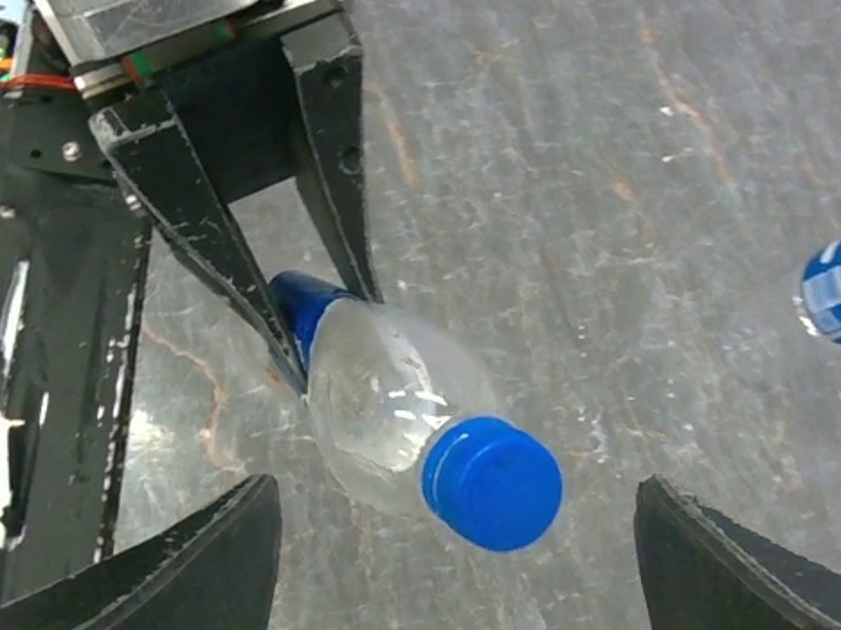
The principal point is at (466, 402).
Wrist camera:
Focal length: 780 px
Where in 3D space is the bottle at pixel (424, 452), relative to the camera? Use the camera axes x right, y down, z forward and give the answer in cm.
(-1.1, 1.4, 20.9)
